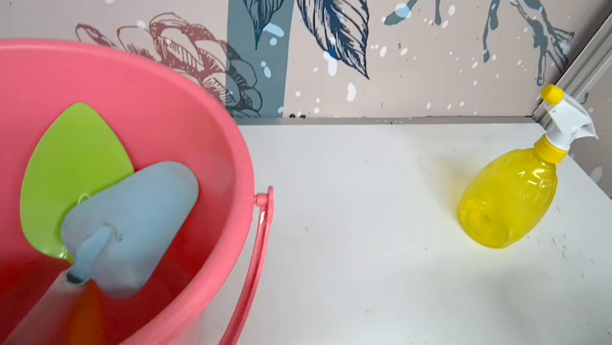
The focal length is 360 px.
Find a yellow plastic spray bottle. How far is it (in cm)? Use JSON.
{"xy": [508, 196], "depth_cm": 40.7}
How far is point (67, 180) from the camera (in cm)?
24.4
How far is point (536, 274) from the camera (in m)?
0.450
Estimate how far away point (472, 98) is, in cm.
69.1
